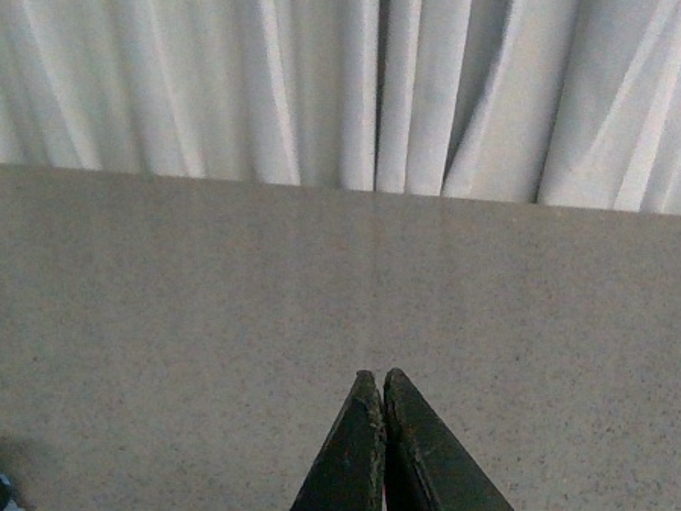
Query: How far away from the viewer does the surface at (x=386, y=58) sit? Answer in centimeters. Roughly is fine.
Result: 59 cm or so.
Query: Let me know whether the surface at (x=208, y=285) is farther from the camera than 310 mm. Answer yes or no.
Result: yes
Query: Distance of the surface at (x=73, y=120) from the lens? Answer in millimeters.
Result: Approximately 712 mm.
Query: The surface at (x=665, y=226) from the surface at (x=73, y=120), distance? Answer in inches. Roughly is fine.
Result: Straight line: 26 in.
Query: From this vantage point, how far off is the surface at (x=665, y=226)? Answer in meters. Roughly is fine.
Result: Depth: 0.61 m.
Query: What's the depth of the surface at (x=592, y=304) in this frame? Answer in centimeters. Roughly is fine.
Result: I'd say 50 cm.
